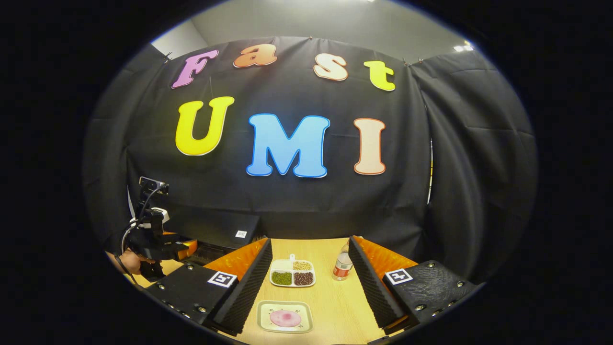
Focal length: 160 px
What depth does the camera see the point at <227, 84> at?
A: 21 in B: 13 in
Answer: A
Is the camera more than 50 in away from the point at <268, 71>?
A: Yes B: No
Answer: B
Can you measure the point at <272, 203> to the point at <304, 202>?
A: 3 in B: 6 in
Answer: B
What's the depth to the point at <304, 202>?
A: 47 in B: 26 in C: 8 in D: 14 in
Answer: B
